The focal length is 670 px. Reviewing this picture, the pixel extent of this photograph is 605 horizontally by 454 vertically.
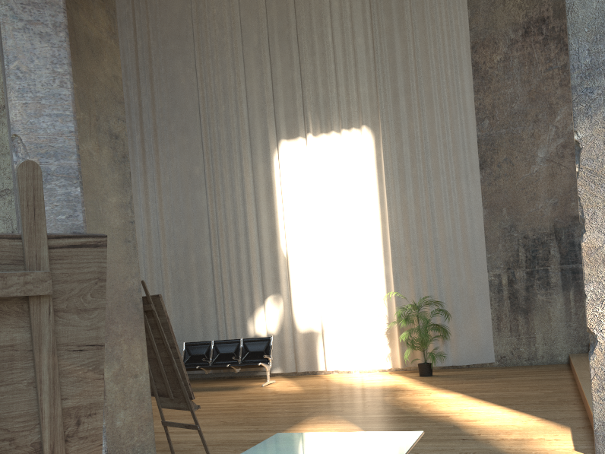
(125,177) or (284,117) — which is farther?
(284,117)

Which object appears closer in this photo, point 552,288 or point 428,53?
point 552,288

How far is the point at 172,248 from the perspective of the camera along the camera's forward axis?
1350 cm

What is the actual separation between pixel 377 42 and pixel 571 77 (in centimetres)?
992

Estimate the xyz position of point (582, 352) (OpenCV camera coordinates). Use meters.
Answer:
(4.65, 2.07, 10.93)

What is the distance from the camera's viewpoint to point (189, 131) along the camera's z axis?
1354 cm

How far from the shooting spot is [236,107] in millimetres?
13222

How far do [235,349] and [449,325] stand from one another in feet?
12.7

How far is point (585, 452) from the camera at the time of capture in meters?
5.08

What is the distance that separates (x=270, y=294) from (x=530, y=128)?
5401 mm

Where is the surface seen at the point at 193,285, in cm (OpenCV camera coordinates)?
(-217, 116, 1327)

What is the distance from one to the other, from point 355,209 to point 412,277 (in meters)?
1.62

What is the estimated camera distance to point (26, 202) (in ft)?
4.29

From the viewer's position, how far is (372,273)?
475 inches

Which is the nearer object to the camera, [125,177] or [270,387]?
[125,177]

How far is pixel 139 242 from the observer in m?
13.8

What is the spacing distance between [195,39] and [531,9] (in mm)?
6133

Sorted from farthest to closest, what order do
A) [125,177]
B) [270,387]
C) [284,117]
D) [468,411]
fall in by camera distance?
[284,117]
[270,387]
[468,411]
[125,177]

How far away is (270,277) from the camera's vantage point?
501 inches

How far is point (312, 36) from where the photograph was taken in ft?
42.1

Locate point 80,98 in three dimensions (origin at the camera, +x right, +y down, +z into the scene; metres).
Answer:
(-1.58, -0.90, 4.96)

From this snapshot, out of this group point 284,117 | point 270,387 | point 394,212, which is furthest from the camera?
point 284,117

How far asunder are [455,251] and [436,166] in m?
1.51
